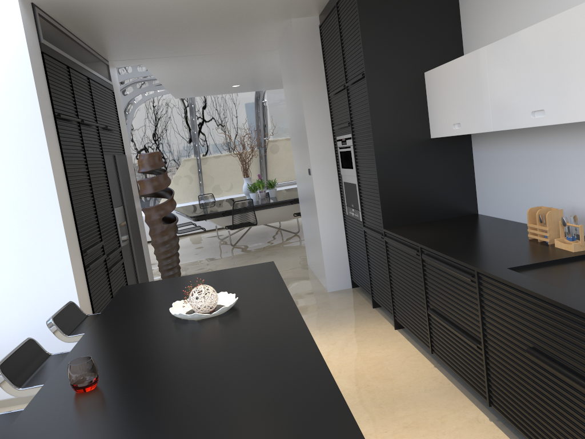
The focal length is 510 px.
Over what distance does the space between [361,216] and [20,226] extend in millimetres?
2803

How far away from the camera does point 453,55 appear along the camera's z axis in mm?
4001

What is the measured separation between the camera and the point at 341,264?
5546 mm

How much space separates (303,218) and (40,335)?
12.1 ft

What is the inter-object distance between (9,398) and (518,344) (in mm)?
3530

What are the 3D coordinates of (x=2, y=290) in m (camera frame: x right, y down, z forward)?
(-2.10, 0.51, 3.67)

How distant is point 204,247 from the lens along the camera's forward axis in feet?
31.6

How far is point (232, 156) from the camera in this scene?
12020mm

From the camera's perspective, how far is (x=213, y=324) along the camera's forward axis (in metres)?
2.28

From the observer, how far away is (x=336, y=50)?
186 inches

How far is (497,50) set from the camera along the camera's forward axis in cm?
294

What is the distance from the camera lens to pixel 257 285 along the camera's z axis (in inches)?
112

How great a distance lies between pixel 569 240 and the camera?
108 inches

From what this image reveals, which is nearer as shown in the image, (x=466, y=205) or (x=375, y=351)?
(x=375, y=351)

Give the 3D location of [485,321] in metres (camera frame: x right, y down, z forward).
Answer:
(0.99, 0.52, 2.60)

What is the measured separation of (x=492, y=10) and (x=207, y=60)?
4070mm

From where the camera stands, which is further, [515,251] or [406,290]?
[406,290]

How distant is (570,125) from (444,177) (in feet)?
4.10

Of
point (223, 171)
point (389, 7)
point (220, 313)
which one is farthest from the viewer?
point (223, 171)

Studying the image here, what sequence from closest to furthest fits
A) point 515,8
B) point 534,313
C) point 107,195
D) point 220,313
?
point 534,313 < point 220,313 < point 515,8 < point 107,195

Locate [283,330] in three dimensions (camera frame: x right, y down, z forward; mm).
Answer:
(-39, 454, 2071)

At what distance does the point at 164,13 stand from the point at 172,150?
727 centimetres

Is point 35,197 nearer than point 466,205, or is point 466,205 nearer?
point 35,197
